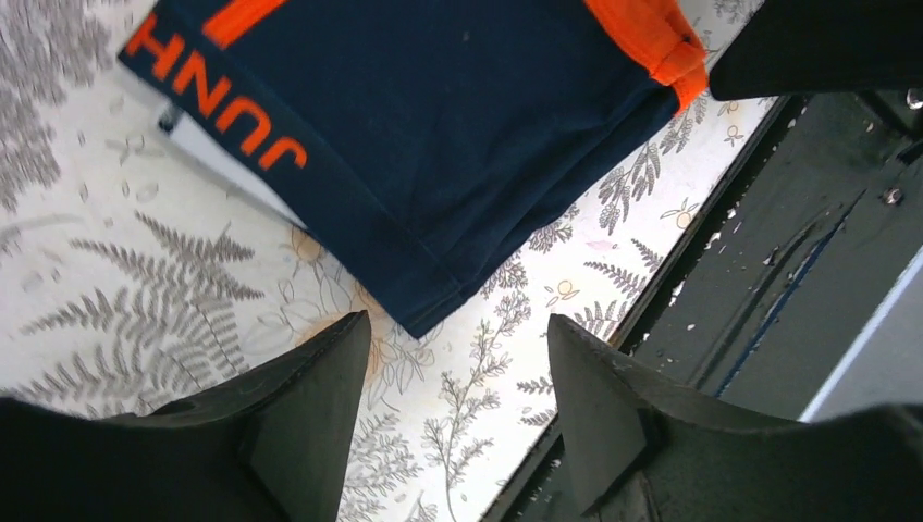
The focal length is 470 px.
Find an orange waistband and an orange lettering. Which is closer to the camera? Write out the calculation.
Orange waistband: at (649, 29), depth ≈ 19.8 cm
Orange lettering: at (168, 51), depth ≈ 17.2 cm
Depths: 17.2 < 19.8
Closer to the camera: orange lettering
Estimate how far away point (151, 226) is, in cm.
19.8
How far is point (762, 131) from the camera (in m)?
0.24
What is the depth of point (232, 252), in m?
0.21
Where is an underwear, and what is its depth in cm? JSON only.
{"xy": [431, 119], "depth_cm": 19.6}
